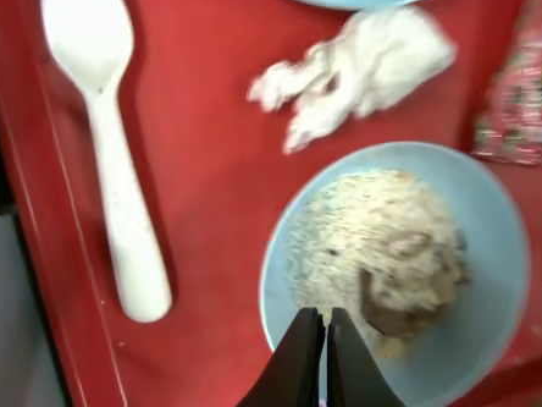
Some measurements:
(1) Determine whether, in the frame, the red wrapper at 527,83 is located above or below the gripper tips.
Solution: above
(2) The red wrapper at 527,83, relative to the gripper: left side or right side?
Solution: right
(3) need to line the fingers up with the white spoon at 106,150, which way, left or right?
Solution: left
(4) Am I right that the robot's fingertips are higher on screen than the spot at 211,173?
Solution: no
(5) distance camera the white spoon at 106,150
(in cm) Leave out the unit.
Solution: 16.7
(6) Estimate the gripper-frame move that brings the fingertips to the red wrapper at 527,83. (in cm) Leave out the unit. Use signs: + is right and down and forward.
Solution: 11.0, -2.9, 14.6
